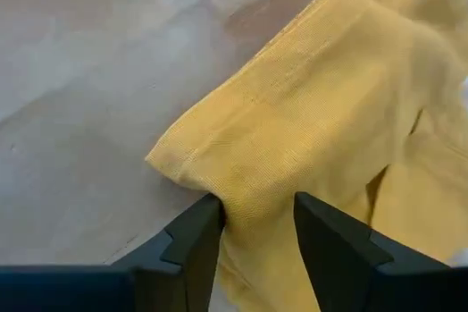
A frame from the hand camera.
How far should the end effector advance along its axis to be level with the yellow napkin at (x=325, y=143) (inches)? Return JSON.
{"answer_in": 1}
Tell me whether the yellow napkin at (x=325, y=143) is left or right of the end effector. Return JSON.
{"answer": "right"}
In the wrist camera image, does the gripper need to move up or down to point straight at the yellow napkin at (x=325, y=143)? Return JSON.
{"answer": "up"}
